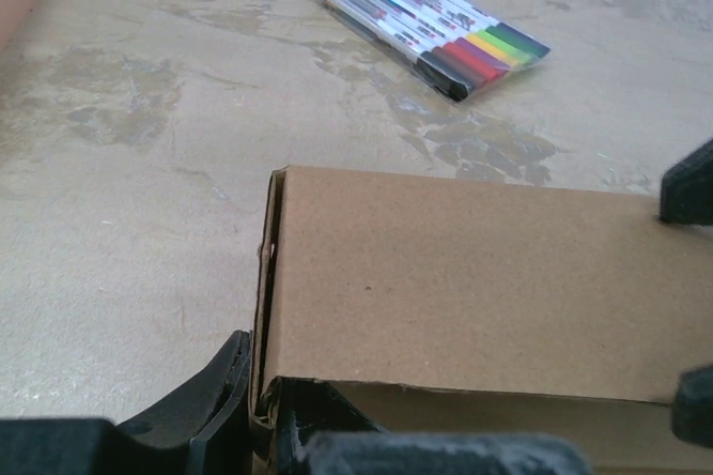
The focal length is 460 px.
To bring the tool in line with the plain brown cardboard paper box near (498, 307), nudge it right.
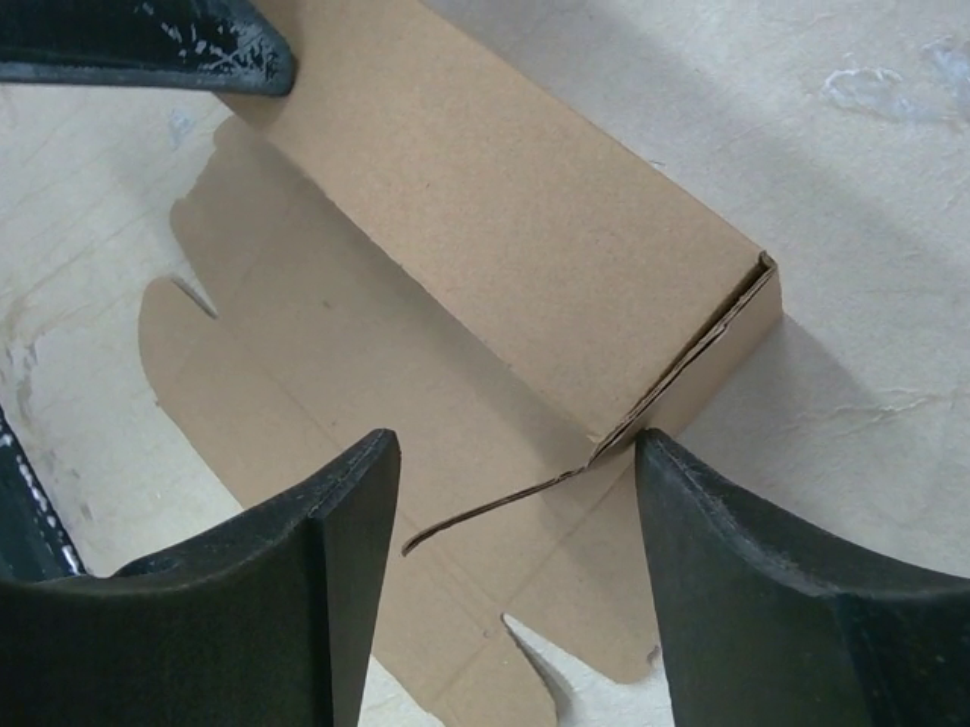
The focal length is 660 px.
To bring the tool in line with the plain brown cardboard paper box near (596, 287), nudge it right.
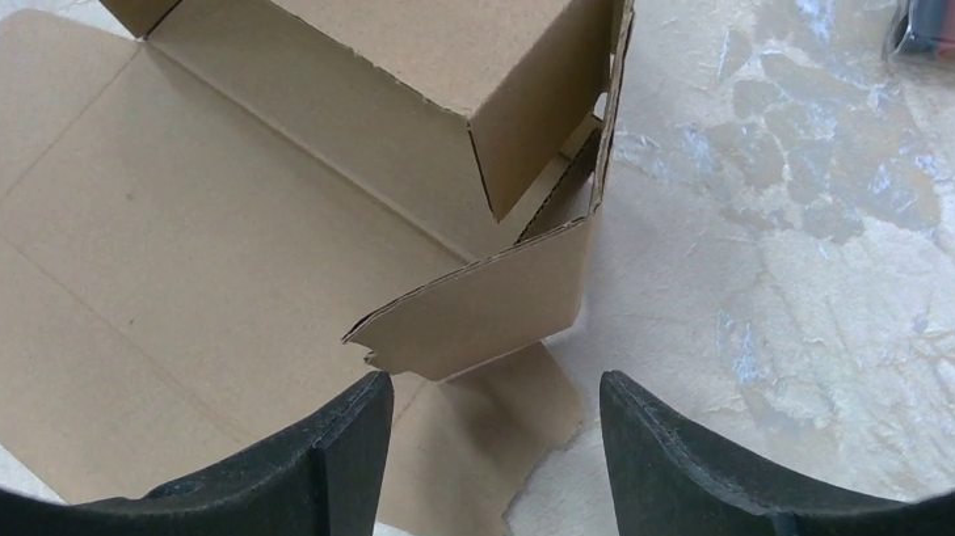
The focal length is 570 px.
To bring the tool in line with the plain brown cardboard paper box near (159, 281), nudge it left.
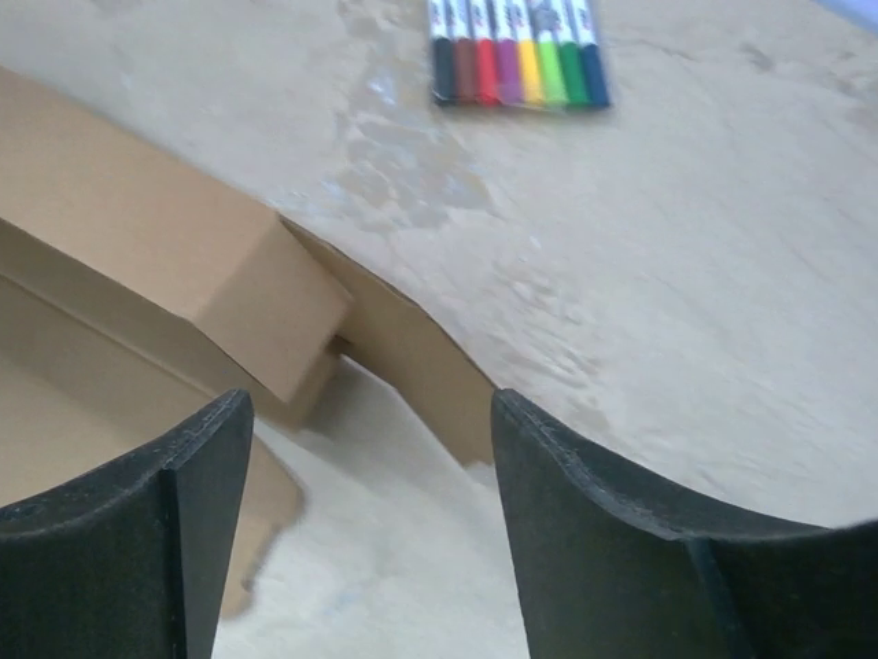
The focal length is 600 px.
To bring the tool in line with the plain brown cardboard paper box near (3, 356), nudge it left.
